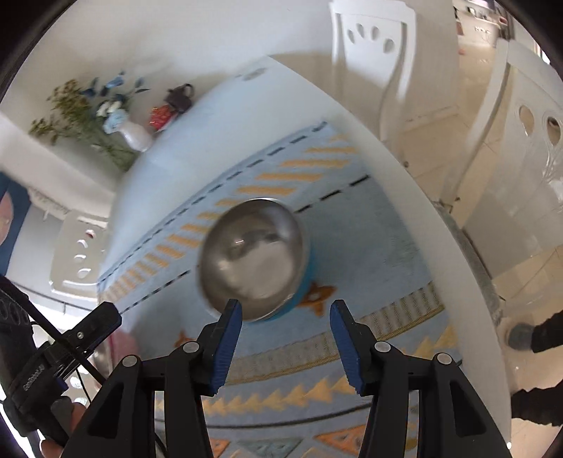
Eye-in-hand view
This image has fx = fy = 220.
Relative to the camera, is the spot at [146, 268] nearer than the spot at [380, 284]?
No
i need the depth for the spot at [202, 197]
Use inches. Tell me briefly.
13.9 in or so.
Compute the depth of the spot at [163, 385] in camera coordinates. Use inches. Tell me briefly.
Roughly 2.4 in from the viewpoint.
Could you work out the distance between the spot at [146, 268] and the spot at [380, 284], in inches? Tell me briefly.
Just about 15.8 in.
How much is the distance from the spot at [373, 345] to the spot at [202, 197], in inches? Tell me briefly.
Just about 14.0 in.
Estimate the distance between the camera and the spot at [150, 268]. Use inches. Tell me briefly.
Close to 14.0 in.
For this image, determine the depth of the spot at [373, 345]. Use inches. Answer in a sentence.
It's 3.0 in away.
